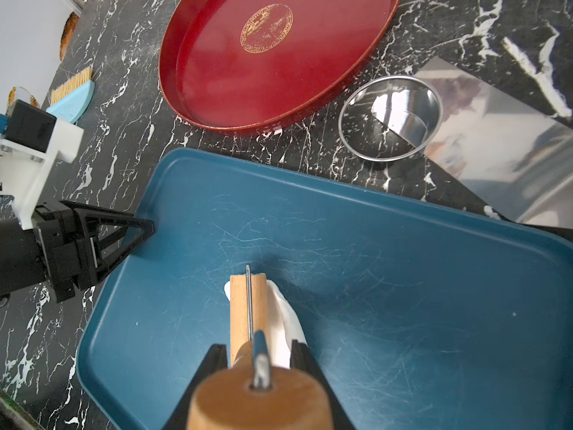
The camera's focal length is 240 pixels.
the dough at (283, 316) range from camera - 7.2 inches.
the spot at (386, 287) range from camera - 7.5 inches.
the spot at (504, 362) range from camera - 6.5 inches.
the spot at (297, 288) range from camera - 8.2 inches.
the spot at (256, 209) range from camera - 9.5 inches.
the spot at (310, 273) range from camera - 8.2 inches.
